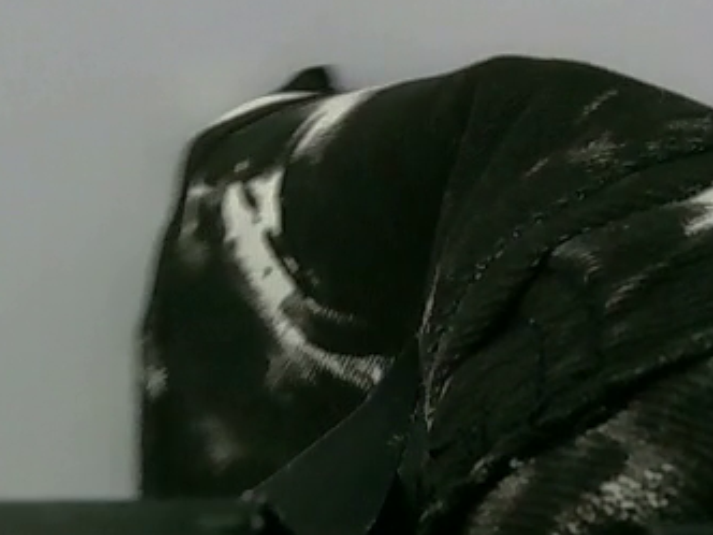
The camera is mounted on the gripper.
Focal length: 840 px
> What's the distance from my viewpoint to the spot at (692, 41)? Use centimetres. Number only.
26.2
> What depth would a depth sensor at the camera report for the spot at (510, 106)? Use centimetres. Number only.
11.6
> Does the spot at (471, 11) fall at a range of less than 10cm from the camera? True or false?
false
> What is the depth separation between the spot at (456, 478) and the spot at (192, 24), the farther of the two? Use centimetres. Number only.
15.6
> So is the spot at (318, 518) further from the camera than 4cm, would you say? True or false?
true
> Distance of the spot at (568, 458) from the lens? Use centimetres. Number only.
6.0
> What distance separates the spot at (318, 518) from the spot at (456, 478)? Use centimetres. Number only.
1.5
